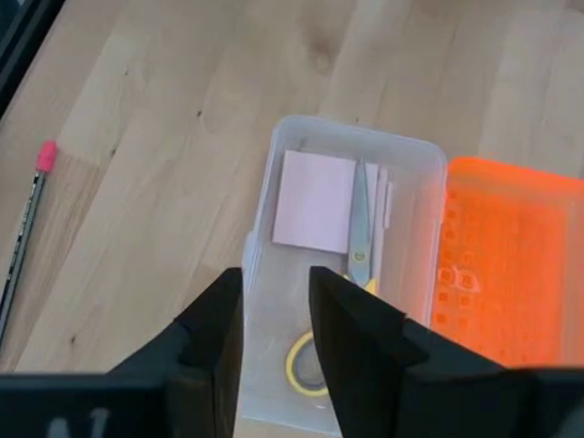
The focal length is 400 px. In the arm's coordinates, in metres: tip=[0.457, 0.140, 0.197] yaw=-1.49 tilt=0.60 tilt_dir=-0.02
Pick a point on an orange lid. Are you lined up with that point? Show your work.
Orange lid: at (528, 292)
Going straight down, the gripper lands at: (236, 306)
Offset right in the picture ~ 0.238 m
Offset up in the picture ~ 0.011 m
Picture right, in the arm's axes = (cos(yaw), sin(yaw)) = (cos(-1.49), sin(-1.49)) = (0.081, -0.997)
Picture up, in the arm's axes = (-sin(yaw), cos(yaw)) = (0.997, 0.081)
Move = offset right * picture right + offset up * picture up = 0.238 * (0.081, -0.997) + 0.011 * (0.997, 0.081) = (0.030, -0.236) m
New position = tip + move = (0.457, 0.140) + (0.030, -0.236) = (0.487, -0.096) m
Length of the move = sqrt(0.030**2 + (-0.236)**2) = 0.238 m
Lined up (within 0.02 m)? 0.238 >= 0.02, so no
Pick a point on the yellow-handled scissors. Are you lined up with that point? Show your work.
Yellow-handled scissors: at (311, 386)
Going straight down, the gripper lands at: (236, 306)
Offset right in the picture ~ 0.055 m
Offset up in the picture ~ -0.058 m
Picture right, in the arm's axes = (cos(yaw), sin(yaw)) = (cos(-1.49), sin(-1.49)) = (0.081, -0.997)
Picture up, in the arm's axes = (-sin(yaw), cos(yaw)) = (0.997, 0.081)
Move = offset right * picture right + offset up * picture up = 0.055 * (0.081, -0.997) + (-0.058) * (0.997, 0.081) = (-0.053, -0.060) m
New position = tip + move = (0.457, 0.140) + (-0.053, -0.060) = (0.404, 0.080) m
Length of the move = sqrt((-0.053)**2 + (-0.060)**2) = 0.080 m
Lined up (within 0.02 m)? 0.080 >= 0.02, so no
